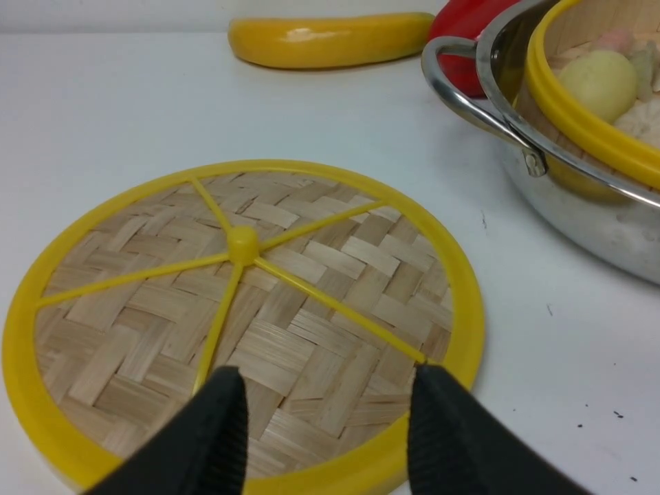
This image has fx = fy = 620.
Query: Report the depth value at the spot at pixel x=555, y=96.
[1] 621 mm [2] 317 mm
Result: 2
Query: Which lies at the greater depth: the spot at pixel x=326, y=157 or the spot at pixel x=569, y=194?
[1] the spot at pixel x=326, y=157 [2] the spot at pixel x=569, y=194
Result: 1
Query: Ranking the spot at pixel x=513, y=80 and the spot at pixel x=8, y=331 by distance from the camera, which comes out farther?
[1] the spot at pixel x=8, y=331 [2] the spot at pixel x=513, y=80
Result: 2
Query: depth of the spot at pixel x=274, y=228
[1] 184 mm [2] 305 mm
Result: 2
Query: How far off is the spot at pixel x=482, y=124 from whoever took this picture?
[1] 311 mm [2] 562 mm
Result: 1
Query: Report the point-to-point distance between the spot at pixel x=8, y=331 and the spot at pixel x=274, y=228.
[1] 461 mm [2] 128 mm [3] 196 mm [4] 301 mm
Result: 2
